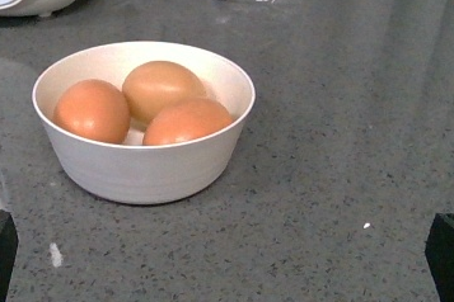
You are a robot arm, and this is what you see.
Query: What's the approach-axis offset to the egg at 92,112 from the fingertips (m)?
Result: 0.155 m.
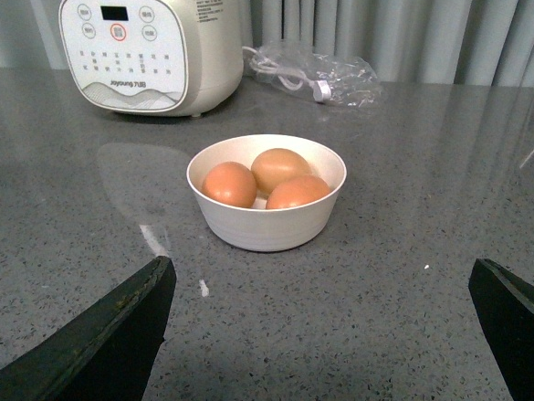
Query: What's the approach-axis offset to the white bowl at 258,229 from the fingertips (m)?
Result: 0.117 m.
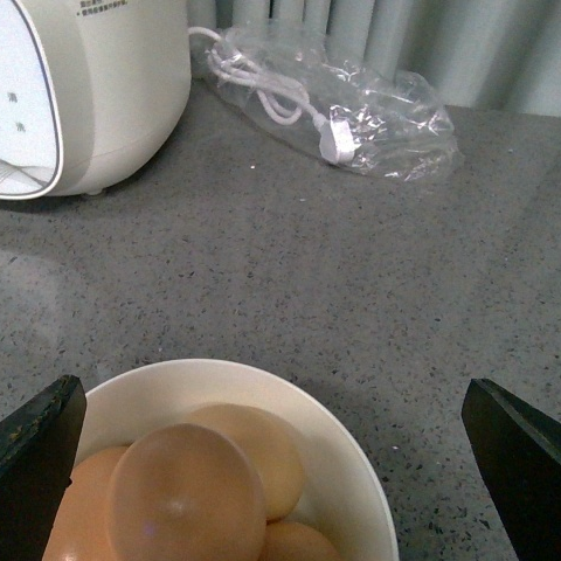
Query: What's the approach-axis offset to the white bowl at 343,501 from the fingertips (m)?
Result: 0.021 m.
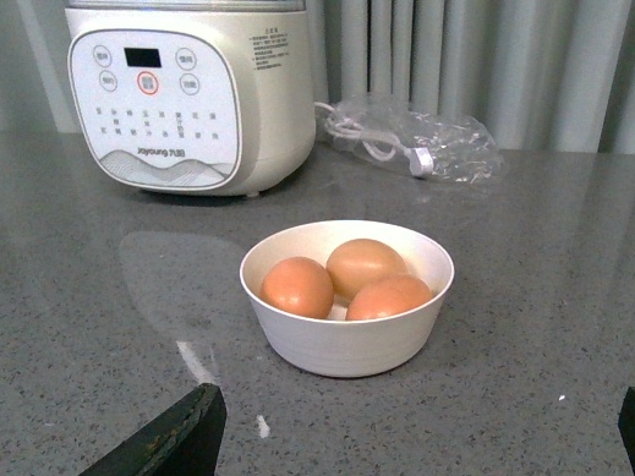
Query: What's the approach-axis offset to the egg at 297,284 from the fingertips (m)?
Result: 0.158 m.
